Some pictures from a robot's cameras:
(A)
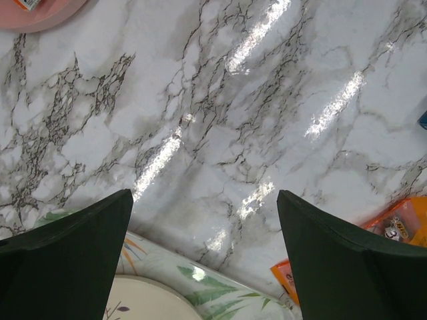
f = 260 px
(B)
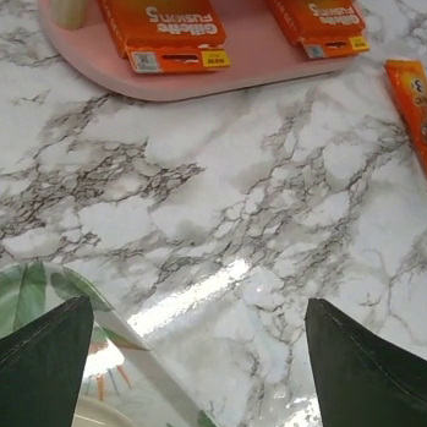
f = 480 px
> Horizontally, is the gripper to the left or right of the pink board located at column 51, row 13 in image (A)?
right
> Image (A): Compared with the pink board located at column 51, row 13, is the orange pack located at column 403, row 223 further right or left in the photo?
right
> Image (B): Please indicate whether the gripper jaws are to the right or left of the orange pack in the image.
right
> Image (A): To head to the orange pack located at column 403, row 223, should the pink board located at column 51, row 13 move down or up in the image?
down
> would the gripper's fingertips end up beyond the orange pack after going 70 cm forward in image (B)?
yes
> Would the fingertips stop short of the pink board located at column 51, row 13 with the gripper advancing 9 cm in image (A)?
yes
